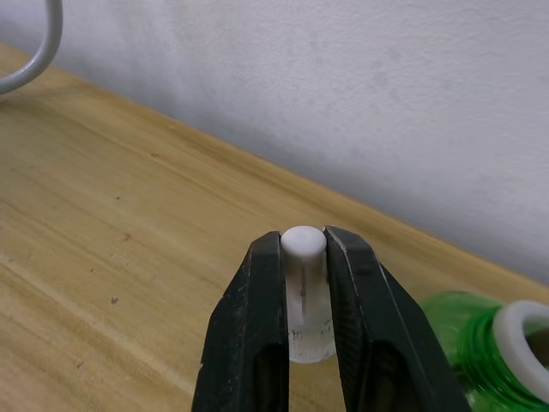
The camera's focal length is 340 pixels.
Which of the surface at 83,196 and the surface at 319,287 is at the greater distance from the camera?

the surface at 83,196

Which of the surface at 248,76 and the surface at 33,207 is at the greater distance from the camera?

the surface at 248,76

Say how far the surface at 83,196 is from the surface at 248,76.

10.8 cm

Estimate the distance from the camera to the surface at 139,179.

16.3 cm

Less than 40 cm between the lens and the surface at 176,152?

yes

